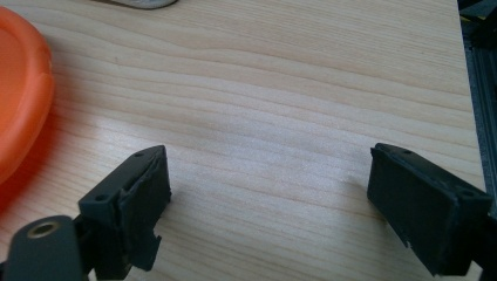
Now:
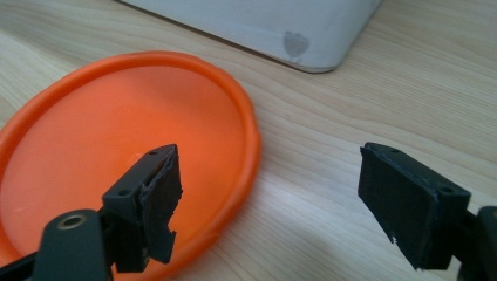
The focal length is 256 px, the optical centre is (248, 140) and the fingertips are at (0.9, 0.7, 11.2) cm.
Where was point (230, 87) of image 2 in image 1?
[15, 29]
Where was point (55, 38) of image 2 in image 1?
out of view
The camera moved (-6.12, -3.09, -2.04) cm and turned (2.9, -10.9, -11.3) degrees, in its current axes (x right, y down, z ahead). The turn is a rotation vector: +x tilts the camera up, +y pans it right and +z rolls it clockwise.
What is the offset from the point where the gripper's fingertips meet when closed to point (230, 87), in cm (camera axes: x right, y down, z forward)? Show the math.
Same point in image 1: (15, 29)
Lens distortion: small
Corrected for the turn = (15, 29) rotated by (-2.9, 10.9, 11.3) degrees = (115, 24)
Disparity in x = 115 − 230 = -115 px
Pixels from centre = 115 − 248 = -133 px
Depth = (focal length × move right − pixels from centre × move ahead) / disparity = (256 × (-6.12) − (-133) × (-2.04)) / (-115) = (-1566.72 − 271.32) / (-115) = -1838.04 / (-115) = 16.0 cm
Right of the camera = (x − centre x) × depth / focal length = (230 − 248) × 16.0 / 256 = -1.1 cm
Down from the camera = (y − centre y) × depth / focal length = (87 − 140) × 16.0 / 256 = -3.3 cm
Offset = (right, down, depth) − fingertips = (-1.1, -3.3, 16.0) − (0.9, 0.7, 11.2) = (-2.0, -4.0, 4.8) cm
Between the fingers? no
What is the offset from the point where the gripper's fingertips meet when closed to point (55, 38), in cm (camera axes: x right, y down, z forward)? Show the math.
Same point in image 1: out of view, so can't triangulate
Estimated depth ≈ 23.3 cm
Right of the camera ≈ -17.7 cm
Down from the camera ≈ -9.4 cm
Offset = (right, down, depth) − fingertips = (-17.7, -9.4, 23.3) − (0.9, 0.7, 11.2) = (-18.6, -10.1, 12.1) cm
Between the fingers? no
